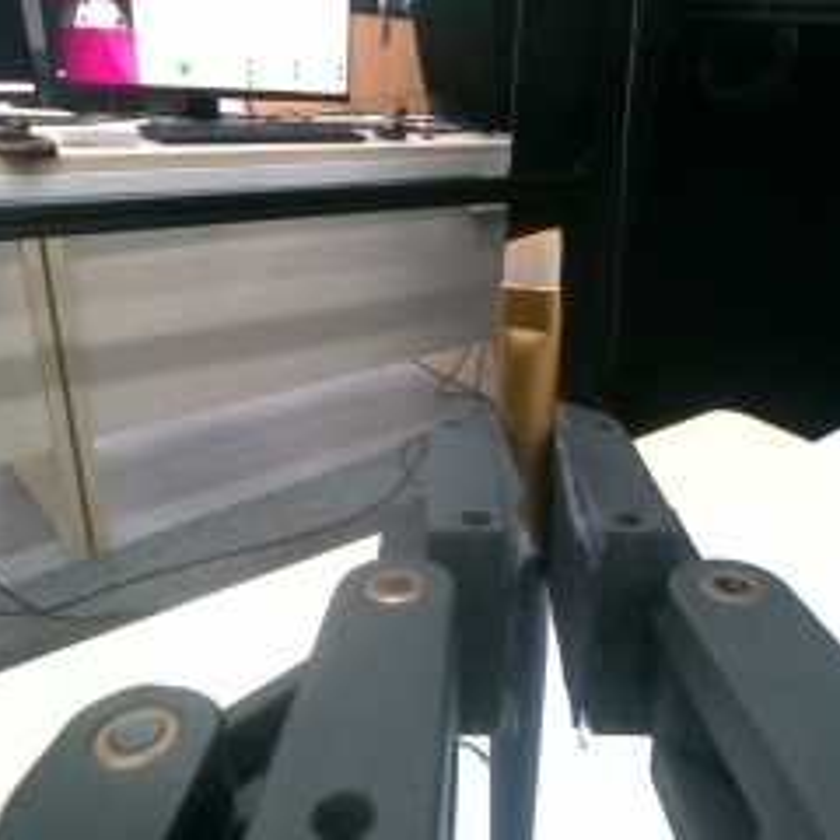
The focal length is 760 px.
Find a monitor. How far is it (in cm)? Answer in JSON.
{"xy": [183, 54], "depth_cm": 151.9}
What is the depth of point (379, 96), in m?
2.050
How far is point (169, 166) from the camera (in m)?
1.300
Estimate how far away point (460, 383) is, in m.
2.251
